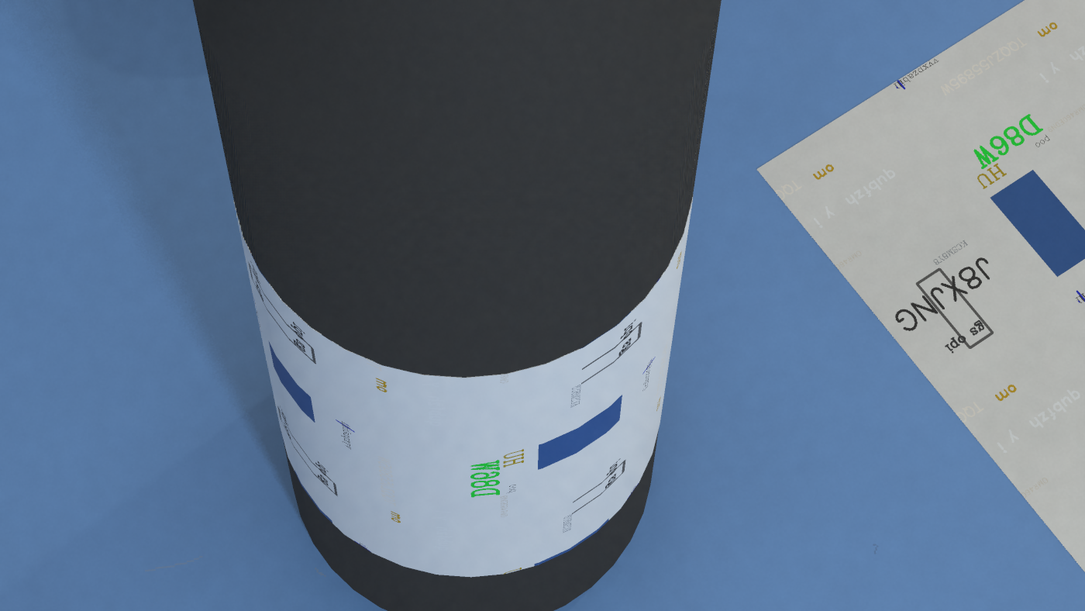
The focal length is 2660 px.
The depth of the surface at (990, 94) is 690 millimeters.
The depth of the surface at (411, 154) is 414 millimeters.
The depth of the surface at (984, 125) is 687 millimeters.
The depth of the surface at (1055, 44) is 697 millimeters.
The depth of the surface at (969, 288) is 667 millimeters.
The depth of the surface at (625, 583) is 635 millimeters.
